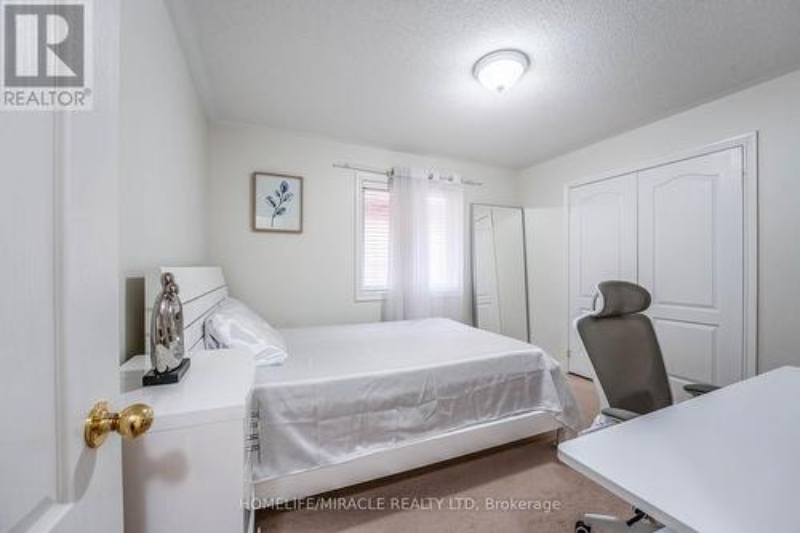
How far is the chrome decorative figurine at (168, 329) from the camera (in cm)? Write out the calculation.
Edge pixels: (171, 272), (157, 385)
True size ≈ 38.3 cm
Size in the image = sqrt((171 - 157)^2 + (385 - 272)^2) = 114 px
Focal length ≈ 300 px
Distance from the camera = focal length * true size / size in the image = 300 * 38.3 / 114 = 100.8 cm
